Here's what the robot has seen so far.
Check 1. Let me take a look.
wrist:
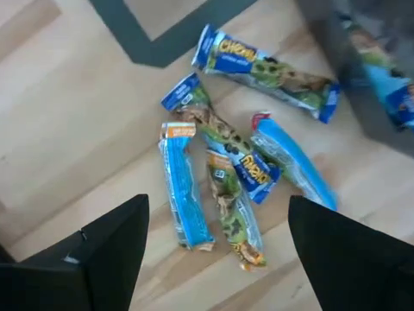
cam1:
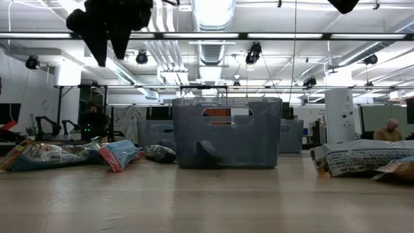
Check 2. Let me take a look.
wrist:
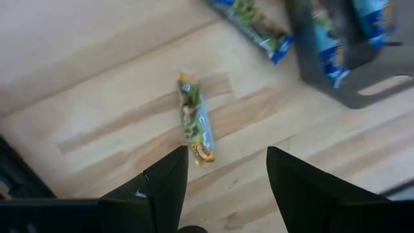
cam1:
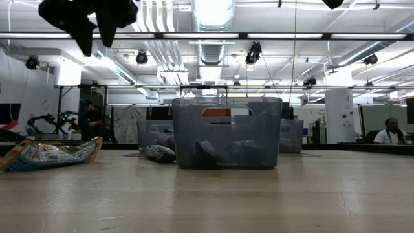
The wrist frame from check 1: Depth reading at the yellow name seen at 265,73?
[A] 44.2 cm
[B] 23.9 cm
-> B
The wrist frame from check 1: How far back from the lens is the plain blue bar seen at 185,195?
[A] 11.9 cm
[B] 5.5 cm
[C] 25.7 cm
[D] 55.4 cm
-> C
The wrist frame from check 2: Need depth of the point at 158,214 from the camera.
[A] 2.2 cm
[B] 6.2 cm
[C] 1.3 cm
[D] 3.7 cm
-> B
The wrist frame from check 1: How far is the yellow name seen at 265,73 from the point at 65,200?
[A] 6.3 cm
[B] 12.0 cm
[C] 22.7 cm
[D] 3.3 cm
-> C
